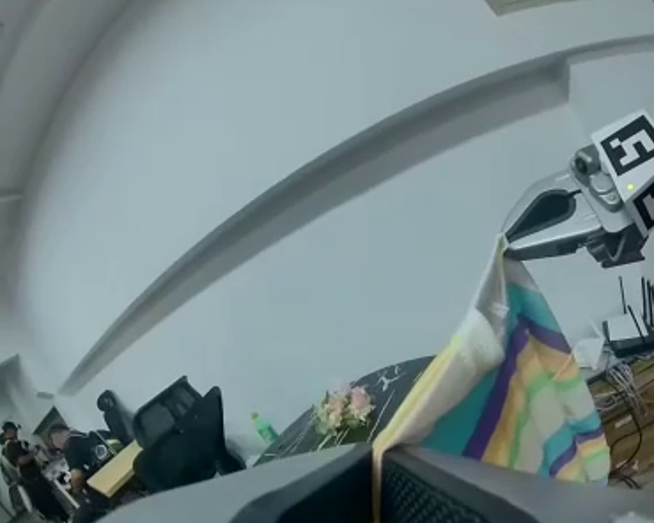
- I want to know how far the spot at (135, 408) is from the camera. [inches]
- ~74.1 inches.
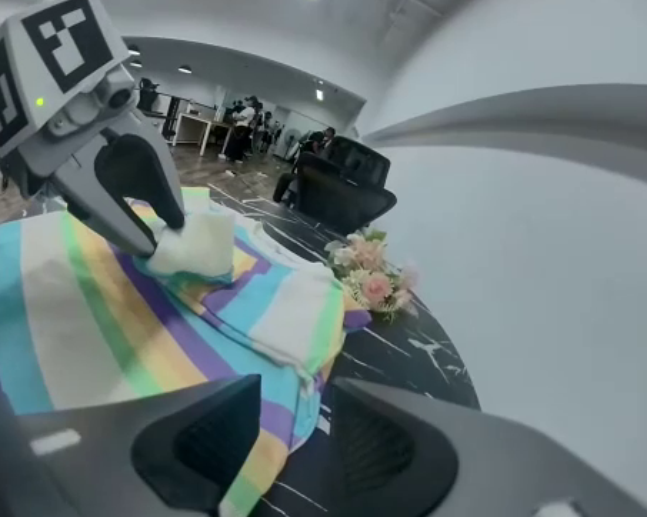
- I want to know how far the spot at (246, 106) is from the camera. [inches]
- ~160.7 inches.
